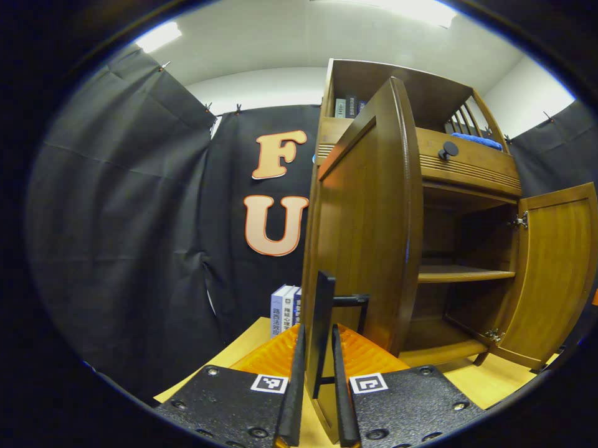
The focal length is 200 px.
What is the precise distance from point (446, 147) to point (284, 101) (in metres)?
1.32

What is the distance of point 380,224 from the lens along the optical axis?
14.6 cm

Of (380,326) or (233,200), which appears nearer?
(380,326)

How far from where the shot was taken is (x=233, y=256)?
37.00 inches

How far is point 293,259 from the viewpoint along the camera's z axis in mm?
890

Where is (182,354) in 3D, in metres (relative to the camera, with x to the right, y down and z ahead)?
(-0.610, 0.719, 0.652)

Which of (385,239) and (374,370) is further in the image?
(385,239)

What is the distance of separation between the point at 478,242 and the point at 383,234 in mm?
635

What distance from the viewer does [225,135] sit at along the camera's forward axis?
0.99 meters

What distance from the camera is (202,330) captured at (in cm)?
77.0

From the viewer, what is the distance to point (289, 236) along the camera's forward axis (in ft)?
2.94

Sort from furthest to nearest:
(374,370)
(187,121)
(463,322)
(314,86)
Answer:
1. (314,86)
2. (187,121)
3. (463,322)
4. (374,370)

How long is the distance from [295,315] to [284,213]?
0.52 m

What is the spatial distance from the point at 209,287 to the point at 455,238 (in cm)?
113.1

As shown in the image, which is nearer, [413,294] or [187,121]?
[413,294]

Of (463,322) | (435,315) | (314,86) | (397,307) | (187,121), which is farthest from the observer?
(314,86)

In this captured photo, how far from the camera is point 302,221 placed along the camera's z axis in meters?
0.89

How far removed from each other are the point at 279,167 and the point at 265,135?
0.839 ft

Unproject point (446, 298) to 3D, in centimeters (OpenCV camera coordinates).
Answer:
(61.6, 36.3, 62.0)

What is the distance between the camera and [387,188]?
14.0 centimetres

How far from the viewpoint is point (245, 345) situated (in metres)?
0.53

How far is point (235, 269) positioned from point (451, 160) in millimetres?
986

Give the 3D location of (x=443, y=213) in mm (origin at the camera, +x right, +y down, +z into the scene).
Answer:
(583, -51, 653)
